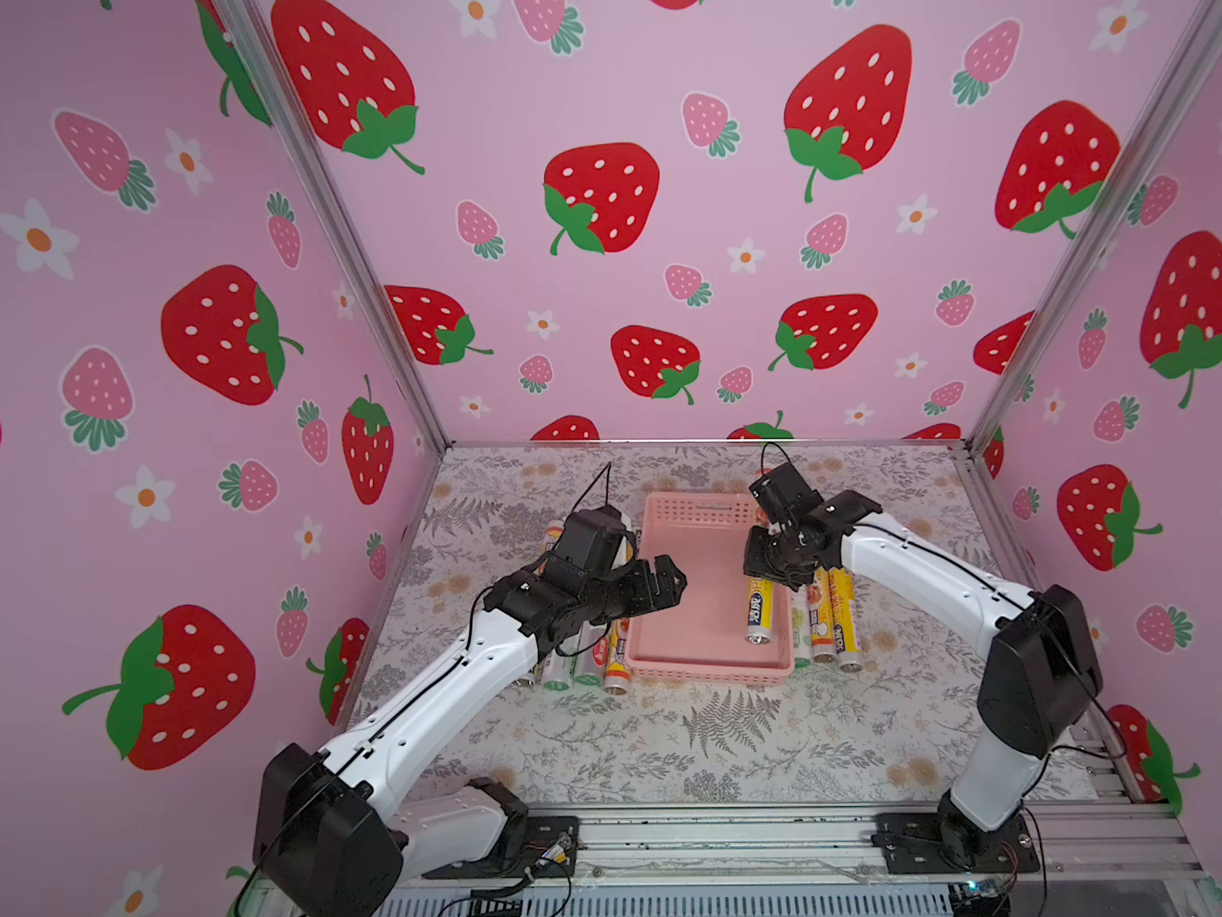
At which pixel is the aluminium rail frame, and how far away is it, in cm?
(622, 846), 76.7 cm
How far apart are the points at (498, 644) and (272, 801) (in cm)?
18.8
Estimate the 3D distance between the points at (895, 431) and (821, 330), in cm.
33.8
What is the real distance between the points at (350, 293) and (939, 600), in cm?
100.1
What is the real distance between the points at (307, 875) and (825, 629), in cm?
72.1
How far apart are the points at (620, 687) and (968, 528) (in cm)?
73.2
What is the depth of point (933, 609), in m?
0.544
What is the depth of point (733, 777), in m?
0.816
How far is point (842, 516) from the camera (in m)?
0.624
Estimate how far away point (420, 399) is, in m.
1.142
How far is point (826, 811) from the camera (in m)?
0.790
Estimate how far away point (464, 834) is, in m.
0.581
